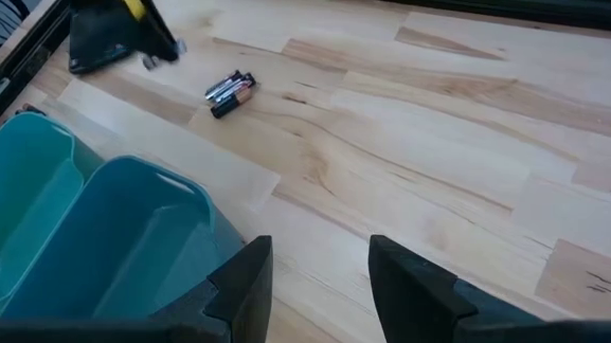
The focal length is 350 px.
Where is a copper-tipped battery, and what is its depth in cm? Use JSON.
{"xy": [240, 96], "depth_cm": 38.6}
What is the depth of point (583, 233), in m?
0.23
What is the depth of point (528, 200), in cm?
25.0
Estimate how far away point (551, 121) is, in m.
0.27
